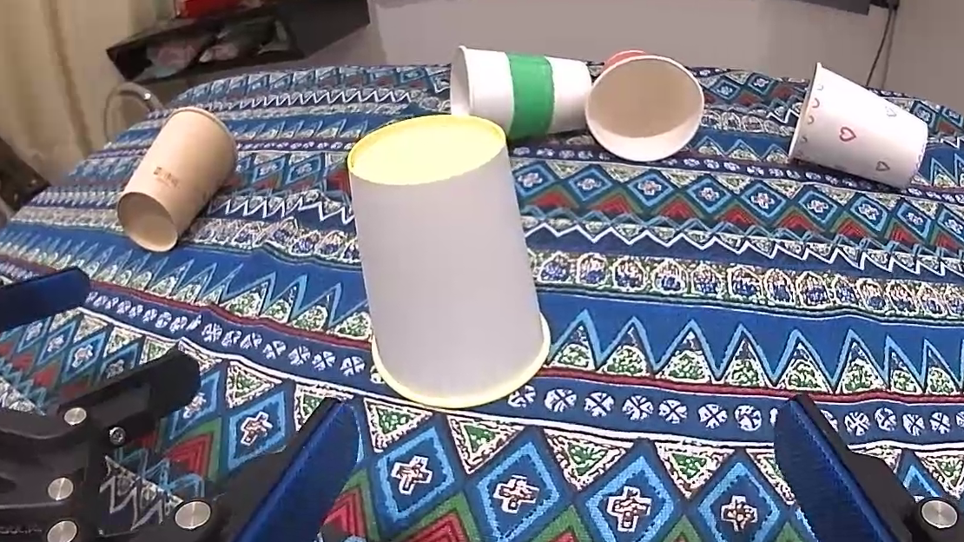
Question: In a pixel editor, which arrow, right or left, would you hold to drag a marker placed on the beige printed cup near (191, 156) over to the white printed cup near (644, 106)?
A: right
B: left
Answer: A

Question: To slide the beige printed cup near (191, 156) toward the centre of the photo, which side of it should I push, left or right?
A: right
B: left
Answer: B

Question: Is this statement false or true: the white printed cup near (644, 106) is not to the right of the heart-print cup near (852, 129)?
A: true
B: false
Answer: A

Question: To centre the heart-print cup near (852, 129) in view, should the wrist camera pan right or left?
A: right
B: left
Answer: A

